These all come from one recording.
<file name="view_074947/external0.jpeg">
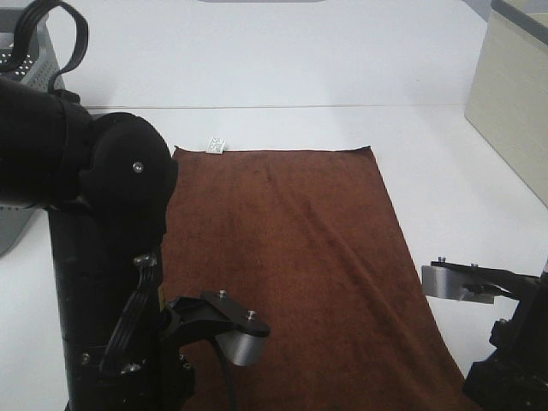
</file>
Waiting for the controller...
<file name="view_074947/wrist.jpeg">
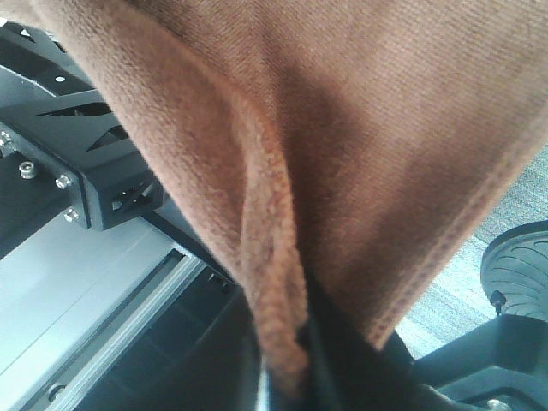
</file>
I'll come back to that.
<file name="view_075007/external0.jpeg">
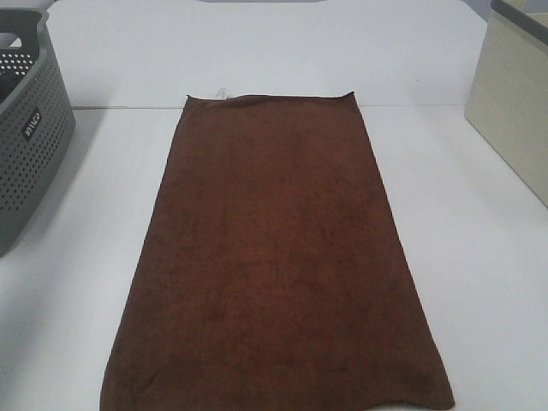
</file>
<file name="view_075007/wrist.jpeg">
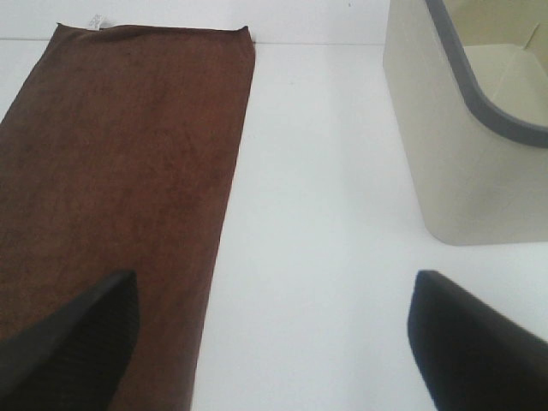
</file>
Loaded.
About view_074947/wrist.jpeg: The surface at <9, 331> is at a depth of 0.363 metres.
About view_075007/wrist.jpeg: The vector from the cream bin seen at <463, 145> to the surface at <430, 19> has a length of 0.123 metres.
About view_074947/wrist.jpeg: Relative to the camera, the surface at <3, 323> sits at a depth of 0.361 metres.
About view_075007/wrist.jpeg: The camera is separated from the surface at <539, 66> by 0.591 metres.
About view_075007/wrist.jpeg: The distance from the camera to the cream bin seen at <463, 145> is 0.348 metres.
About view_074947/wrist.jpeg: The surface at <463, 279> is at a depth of 0.931 metres.
